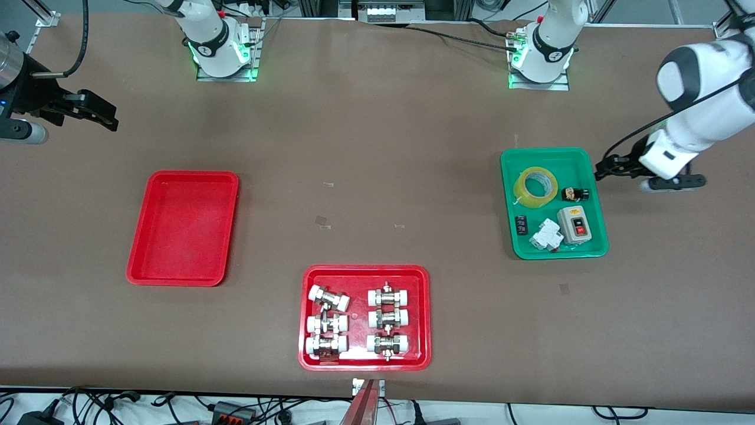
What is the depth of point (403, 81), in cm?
125.8
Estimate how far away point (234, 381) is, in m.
0.97
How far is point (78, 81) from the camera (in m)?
1.26
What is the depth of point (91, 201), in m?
1.13
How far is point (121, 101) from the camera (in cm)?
124.2
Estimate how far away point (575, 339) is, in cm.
100.3
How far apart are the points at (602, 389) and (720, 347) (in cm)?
34.0
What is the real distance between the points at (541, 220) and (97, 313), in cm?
123.9
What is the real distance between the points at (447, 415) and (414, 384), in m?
0.11
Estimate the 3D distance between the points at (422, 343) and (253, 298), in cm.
46.5
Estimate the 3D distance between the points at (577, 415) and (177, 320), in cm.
104.9
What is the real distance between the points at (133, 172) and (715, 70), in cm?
139.9
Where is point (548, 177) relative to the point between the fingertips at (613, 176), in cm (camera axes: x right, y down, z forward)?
-7.9, -1.1, 17.3
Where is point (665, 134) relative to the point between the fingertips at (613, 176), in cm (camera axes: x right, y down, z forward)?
-3.3, -5.7, -20.9
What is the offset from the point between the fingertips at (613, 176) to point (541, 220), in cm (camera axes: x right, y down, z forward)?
-10.3, 11.0, 16.4
